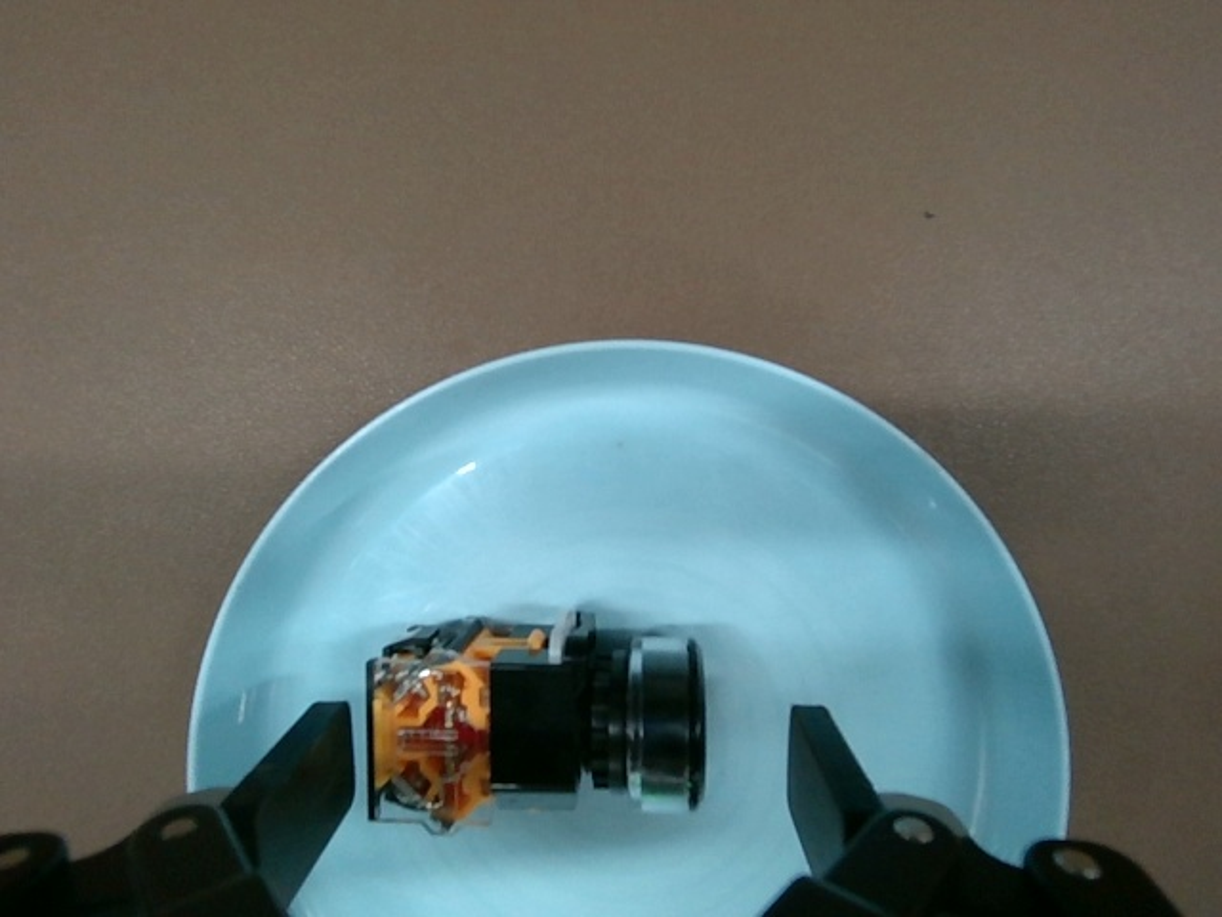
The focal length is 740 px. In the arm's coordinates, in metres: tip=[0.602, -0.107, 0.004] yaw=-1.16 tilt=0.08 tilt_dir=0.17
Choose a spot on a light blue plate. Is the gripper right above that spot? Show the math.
Light blue plate: at (631, 480)
Spot straight below the gripper: (570, 746)
Gap right in the picture ≈ 0.015 m
Gap up in the picture ≈ 0.059 m
Picture right, in the arm's axes = (cos(yaw), sin(yaw)) = (cos(-1.16), sin(-1.16)) = (0.399, -0.917)
Picture up, in the arm's axes = (-sin(yaw), cos(yaw)) = (0.917, 0.399)
Move = gap right * picture right + gap up * picture up = 0.015 * (0.399, -0.917) + 0.059 * (0.917, 0.399) = (0.060, 0.010) m
Target = tip + move = (0.602, -0.107) + (0.060, 0.010) = (0.662, -0.097) m
Length of the move = sqrt(0.060^2 + 0.010^2) = 0.061 m
Lined up (within 0.02 m)? 0.061 >= 0.02, so no
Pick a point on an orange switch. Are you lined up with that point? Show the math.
Orange switch: at (537, 717)
Spot straight below the gripper: (570, 746)
Gap right in the picture ≈ -0.005 m
Gap up in the picture ≈ 0.013 m
Picture right, in the arm's axes = (cos(yaw), sin(yaw)) = (cos(-1.16), sin(-1.16)) = (0.399, -0.917)
Picture up, in the arm's axes = (-sin(yaw), cos(yaw)) = (0.917, 0.399)
Move = gap right * picture right + gap up * picture up = -0.005 * (0.399, -0.917) + 0.013 * (0.917, 0.399) = (0.010, 0.010) m
Target = tip + move = (0.602, -0.107) + (0.010, 0.010) = (0.612, -0.097) m
Length of the move = sqrt(0.010^2 + 0.010^2) = 0.014 m
Lined up (within 0.02 m)? 0.014 < 0.02, so yes
